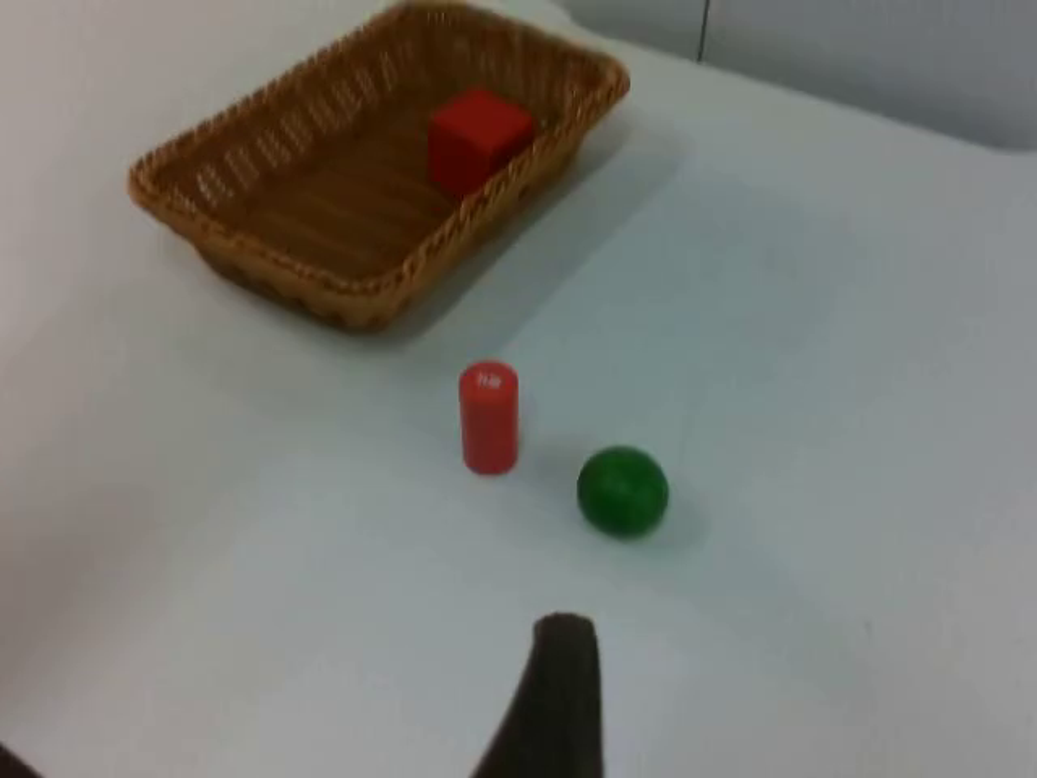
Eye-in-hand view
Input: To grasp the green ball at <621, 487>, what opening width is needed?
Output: Best guess: 4.2 centimeters.
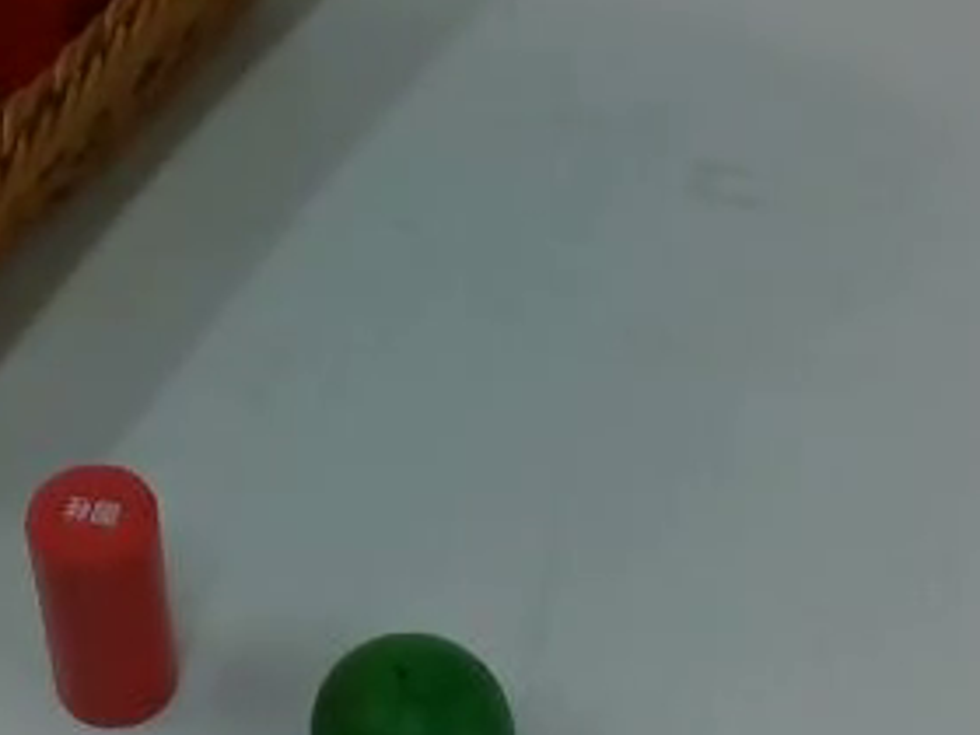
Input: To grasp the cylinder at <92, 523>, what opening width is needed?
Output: Best guess: 2.7 centimeters.
